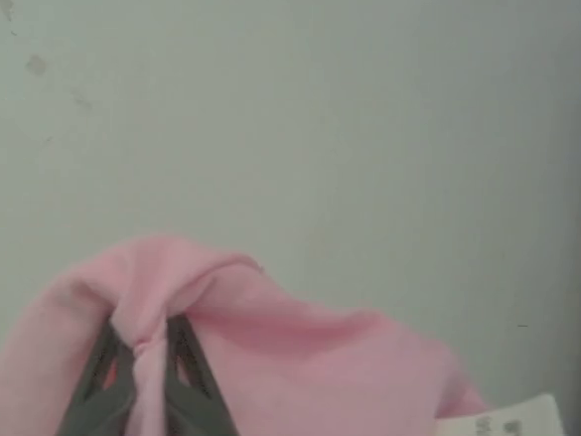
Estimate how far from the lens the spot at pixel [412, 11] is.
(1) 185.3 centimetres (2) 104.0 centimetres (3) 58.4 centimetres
(3) 58.4 centimetres
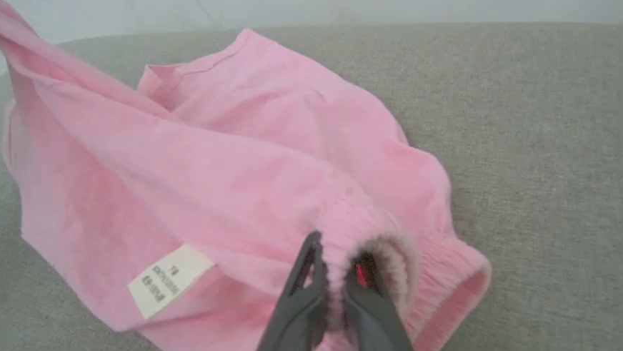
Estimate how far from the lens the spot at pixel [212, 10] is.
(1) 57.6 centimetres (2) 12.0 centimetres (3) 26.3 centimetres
(1) 57.6 centimetres
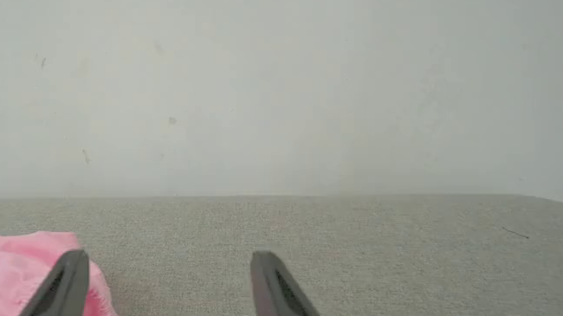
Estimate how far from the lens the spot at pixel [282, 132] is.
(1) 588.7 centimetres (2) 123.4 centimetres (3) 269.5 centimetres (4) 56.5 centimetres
(4) 56.5 centimetres
